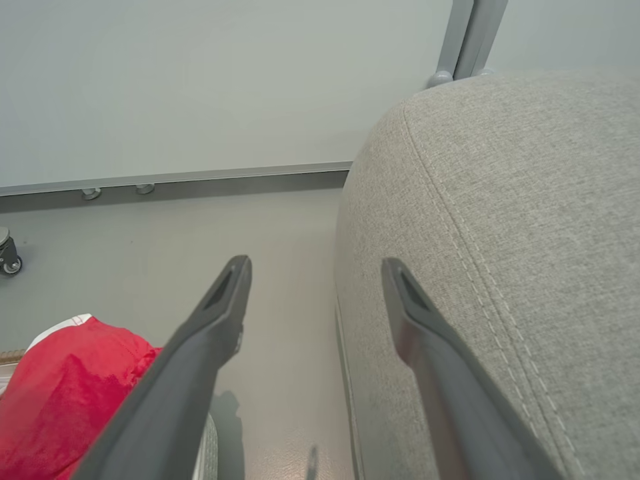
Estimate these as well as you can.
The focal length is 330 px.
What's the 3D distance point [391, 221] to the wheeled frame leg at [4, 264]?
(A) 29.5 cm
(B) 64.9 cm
(B) 64.9 cm
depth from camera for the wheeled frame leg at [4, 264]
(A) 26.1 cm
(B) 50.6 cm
(B) 50.6 cm
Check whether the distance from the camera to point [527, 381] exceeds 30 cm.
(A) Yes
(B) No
(B) No
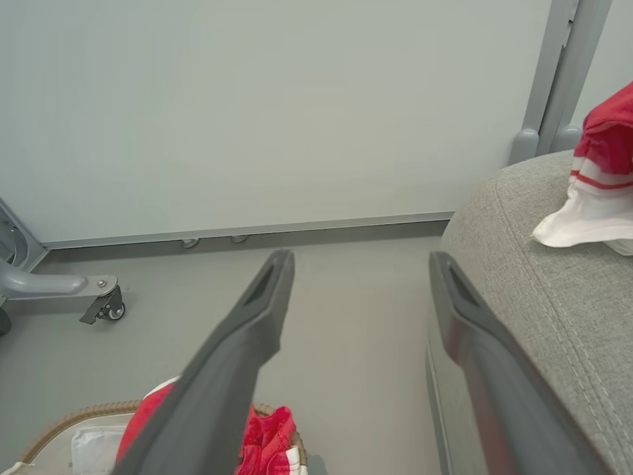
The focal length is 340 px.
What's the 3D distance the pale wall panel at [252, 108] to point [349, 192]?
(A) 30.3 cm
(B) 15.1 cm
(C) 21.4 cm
(C) 21.4 cm
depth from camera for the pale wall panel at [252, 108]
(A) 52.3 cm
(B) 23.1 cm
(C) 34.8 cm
(A) 52.3 cm
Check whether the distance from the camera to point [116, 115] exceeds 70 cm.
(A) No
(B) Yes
(A) No
